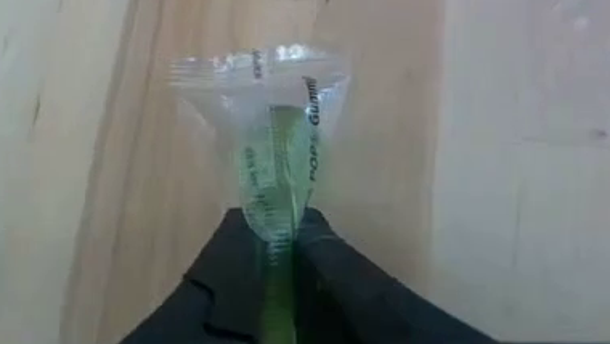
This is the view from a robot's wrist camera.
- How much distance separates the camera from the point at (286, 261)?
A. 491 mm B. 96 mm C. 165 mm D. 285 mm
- B
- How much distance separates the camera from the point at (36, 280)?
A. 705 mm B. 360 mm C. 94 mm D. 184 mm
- C
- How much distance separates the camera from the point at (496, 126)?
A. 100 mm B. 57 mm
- A
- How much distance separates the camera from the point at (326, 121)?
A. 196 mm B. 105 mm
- B
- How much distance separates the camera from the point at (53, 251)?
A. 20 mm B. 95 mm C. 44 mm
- B
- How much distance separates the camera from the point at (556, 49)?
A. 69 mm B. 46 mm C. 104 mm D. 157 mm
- C
